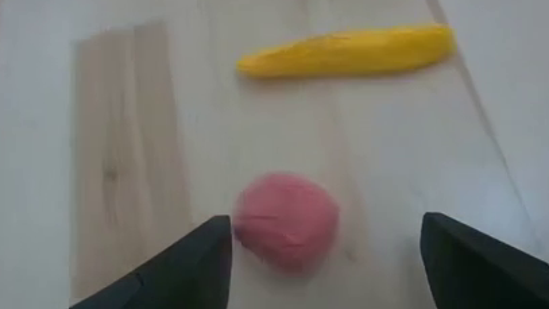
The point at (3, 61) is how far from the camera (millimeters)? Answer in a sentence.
In camera coordinates, the point at (3, 61) has a depth of 173 mm.
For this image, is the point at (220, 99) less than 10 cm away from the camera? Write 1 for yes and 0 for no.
0
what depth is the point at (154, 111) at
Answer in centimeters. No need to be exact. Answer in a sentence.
The point at (154, 111) has a depth from the camera of 15 cm.
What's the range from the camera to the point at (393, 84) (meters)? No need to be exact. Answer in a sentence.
Along the camera's viewing axis, the point at (393, 84) is 0.14 m out.
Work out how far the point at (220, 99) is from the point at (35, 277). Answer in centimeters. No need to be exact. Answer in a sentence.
The distance from the point at (220, 99) to the point at (35, 277) is 8 cm.
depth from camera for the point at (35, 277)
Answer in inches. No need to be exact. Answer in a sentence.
The range from the camera to the point at (35, 277) is 5 in.
